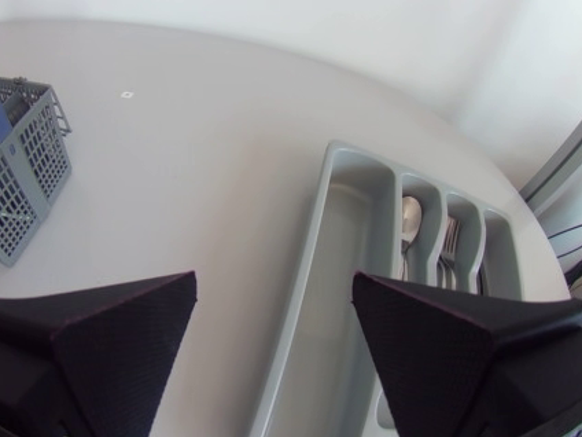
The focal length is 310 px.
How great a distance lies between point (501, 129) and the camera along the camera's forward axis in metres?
0.652

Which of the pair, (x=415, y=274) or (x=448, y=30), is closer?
(x=415, y=274)

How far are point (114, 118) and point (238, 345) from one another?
1.087 ft

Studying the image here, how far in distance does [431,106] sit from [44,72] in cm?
82.0

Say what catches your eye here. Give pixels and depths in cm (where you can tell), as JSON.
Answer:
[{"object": "spoon", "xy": [411, 217], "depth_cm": 35.4}, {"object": "organizer", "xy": [324, 228]}]

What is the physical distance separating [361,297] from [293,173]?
0.290 m

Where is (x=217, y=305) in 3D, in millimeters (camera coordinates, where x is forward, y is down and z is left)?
(268, 79, 65)

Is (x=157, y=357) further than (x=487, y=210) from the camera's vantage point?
No

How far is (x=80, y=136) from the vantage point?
331 millimetres

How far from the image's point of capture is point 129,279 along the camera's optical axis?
10.11 inches

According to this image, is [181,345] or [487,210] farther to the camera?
[487,210]

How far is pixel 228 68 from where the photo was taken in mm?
494

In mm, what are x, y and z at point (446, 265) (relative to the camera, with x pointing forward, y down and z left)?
(345, 60, -190)

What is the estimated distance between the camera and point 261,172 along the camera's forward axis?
0.372 m

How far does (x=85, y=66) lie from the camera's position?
1.365 feet

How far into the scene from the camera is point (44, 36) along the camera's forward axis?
0.454m

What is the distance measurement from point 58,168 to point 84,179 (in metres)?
0.039

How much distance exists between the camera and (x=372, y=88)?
0.580m
